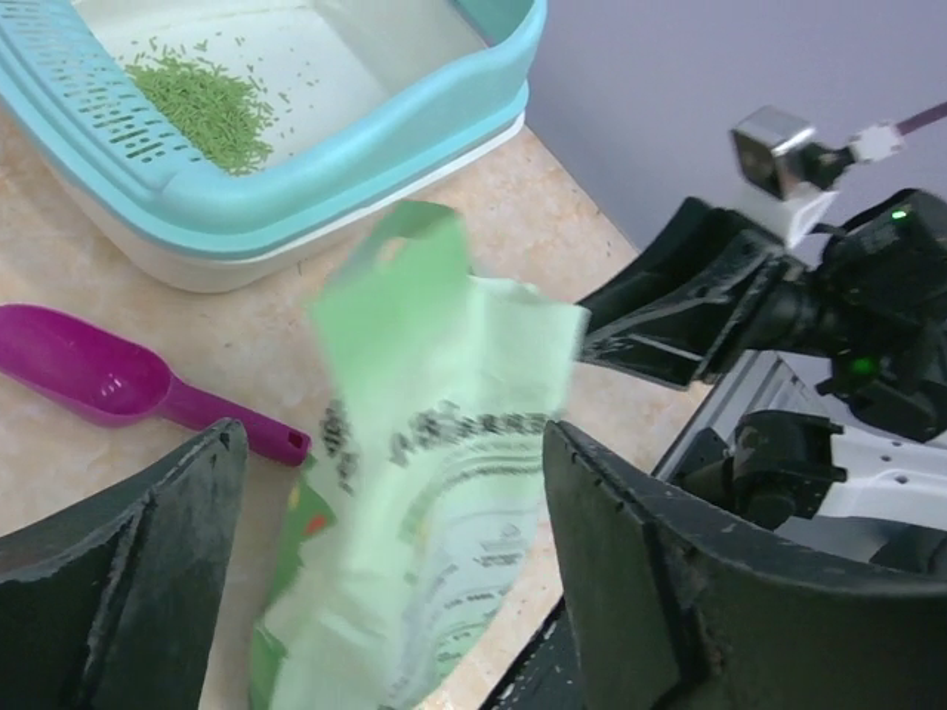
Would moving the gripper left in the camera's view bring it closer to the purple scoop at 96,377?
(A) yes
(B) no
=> (A) yes
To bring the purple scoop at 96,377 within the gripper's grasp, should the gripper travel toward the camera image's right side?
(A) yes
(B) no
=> (B) no
